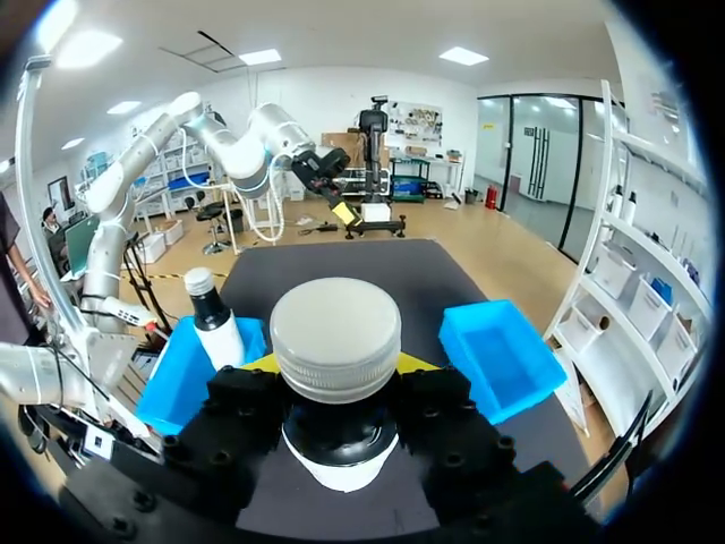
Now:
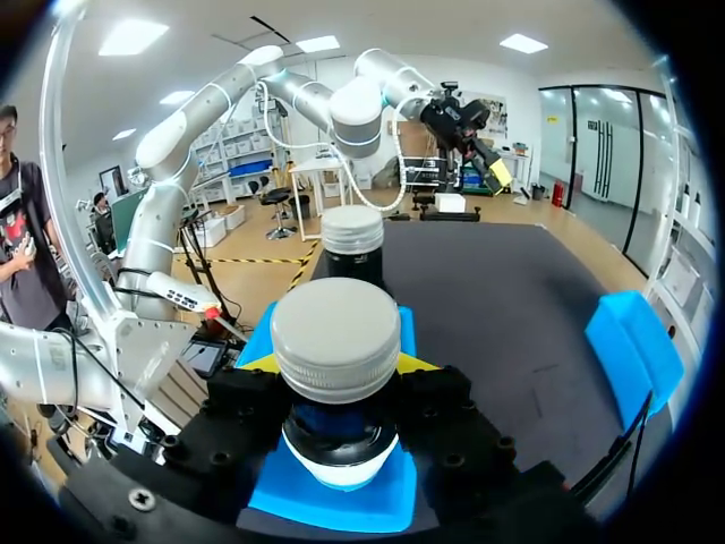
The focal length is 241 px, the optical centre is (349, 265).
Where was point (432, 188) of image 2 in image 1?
[360, 198]
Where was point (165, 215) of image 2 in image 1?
[112, 251]
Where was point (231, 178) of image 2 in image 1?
[171, 191]
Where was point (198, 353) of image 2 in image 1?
[145, 362]
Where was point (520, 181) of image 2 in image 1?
[452, 187]
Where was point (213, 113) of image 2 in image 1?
[143, 163]
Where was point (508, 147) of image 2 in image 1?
[441, 155]
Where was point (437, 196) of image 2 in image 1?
[363, 206]
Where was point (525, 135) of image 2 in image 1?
[459, 142]
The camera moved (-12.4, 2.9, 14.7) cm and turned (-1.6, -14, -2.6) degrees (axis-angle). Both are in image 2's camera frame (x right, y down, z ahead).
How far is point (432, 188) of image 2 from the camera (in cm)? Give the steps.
Same point in image 1: (360, 198)
Lens distortion: small
Without the rotation = (360, 198) rotated by (1.6, 14, 2.6) degrees = (425, 189)
Disparity in x = 425 − 432 = -7 px, too small to triangulate
Depth ≈ 329.8 cm
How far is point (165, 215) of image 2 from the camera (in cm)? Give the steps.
Same point in image 1: (112, 251)
Lens distortion: too large to triangulate
Depth ≈ 38.9 cm
